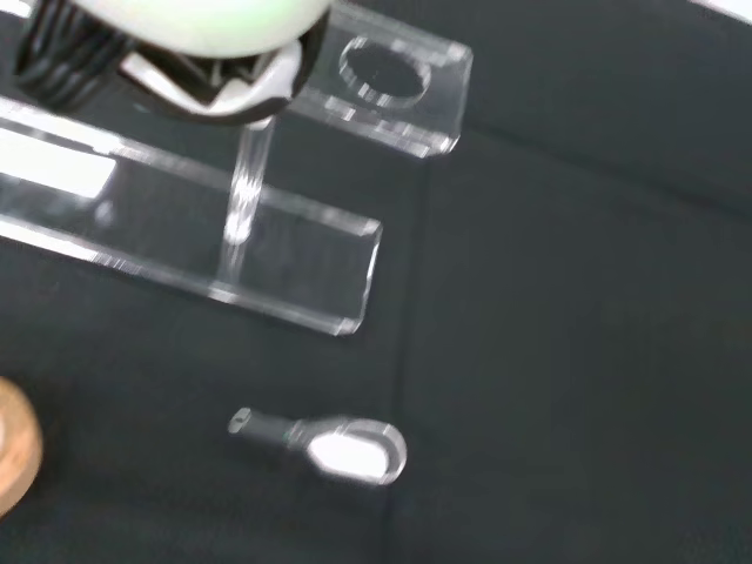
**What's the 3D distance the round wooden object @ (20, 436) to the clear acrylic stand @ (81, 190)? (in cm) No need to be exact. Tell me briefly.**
About 19cm.

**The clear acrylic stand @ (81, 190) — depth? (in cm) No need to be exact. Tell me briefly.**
Maybe 49cm.

